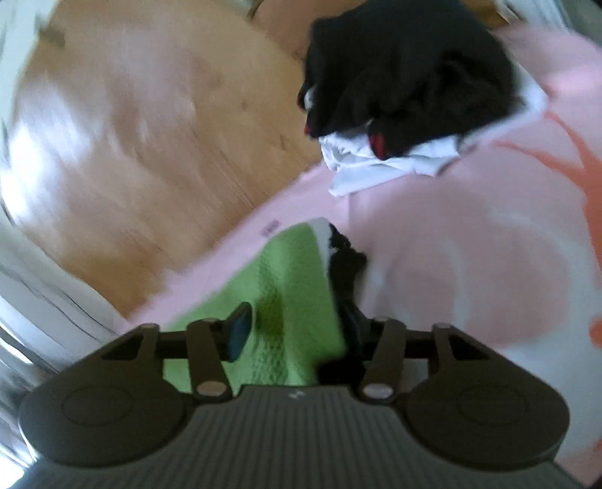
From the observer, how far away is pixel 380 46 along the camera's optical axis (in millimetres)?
175

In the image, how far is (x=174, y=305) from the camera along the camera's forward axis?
18.78 inches

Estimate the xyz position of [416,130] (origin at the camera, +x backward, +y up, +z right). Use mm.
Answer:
(-188, 84, 92)

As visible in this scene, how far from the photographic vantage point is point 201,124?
389 mm

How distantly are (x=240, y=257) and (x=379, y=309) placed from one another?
257mm

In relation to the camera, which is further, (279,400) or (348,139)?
(348,139)

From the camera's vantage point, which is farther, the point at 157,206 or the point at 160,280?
the point at 160,280

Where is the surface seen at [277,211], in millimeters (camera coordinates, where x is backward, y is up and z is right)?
(-378, 40, -25)

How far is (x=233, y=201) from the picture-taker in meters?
0.47

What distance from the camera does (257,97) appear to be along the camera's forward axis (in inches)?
14.24

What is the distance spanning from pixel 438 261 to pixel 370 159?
0.13 meters

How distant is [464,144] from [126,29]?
0.47 meters

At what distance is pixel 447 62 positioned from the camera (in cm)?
14.5

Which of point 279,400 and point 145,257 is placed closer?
point 279,400

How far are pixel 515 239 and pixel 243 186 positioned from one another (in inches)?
16.08

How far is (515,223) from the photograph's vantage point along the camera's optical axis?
4.36 inches

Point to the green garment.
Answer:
(289, 271)

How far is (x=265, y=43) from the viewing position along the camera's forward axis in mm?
310
